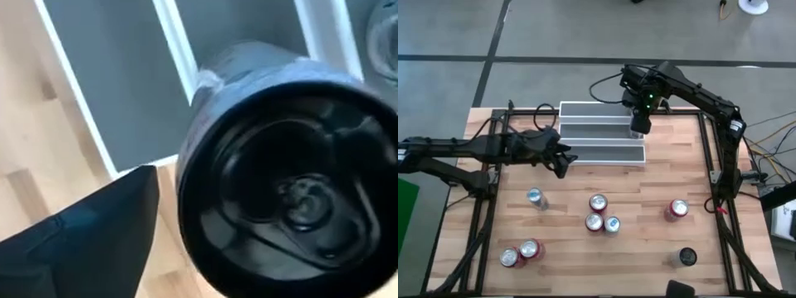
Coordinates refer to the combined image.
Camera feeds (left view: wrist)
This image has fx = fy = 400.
Question: Report the depth value at the black-topped can at pixel (302, 195). Answer in a sentence.
Answer: In this image, the depth of the black-topped can at pixel (302, 195) is roughly 91 millimetres.

